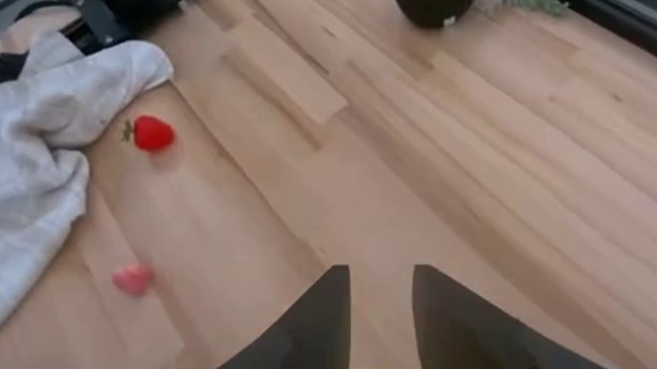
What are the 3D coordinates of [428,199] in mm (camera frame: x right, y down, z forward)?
(94, 15, 421)

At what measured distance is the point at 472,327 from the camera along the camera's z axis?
71 millimetres

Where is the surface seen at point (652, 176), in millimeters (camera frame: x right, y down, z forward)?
(286, -7, 386)

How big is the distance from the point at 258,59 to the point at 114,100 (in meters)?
0.179

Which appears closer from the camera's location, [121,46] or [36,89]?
[36,89]

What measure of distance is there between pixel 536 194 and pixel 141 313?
1.261ft

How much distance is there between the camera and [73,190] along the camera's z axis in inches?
19.52

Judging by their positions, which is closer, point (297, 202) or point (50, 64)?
point (297, 202)

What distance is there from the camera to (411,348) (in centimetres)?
36.2

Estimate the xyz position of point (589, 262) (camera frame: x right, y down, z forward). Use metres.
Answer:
(0.217, 0.065, 0.362)

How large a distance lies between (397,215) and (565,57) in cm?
24.7

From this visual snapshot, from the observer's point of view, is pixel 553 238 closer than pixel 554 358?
No

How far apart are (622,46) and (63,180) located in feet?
1.989

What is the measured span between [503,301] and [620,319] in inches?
3.46

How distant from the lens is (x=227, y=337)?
1.312 feet

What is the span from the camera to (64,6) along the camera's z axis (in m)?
0.689

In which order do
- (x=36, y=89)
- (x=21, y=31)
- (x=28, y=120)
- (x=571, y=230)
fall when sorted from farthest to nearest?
(x=21, y=31) > (x=36, y=89) > (x=28, y=120) > (x=571, y=230)

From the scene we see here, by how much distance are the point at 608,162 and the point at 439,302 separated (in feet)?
1.296

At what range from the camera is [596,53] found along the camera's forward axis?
457mm

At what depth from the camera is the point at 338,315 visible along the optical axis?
77 millimetres

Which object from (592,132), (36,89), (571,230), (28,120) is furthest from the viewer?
(36,89)

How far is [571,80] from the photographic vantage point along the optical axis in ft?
1.473

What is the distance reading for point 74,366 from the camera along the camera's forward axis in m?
0.418
